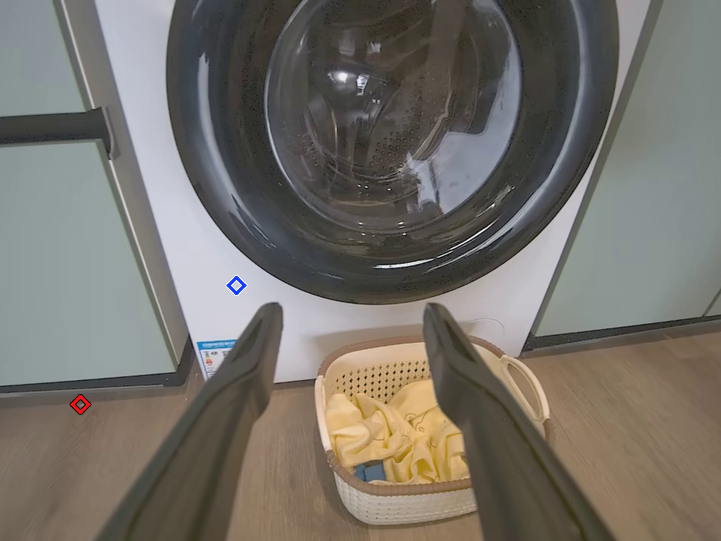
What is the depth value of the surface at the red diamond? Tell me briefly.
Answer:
0.656 meters, roughly.
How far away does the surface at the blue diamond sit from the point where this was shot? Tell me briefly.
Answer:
Roughly 0.532 meters from the viewpoint.
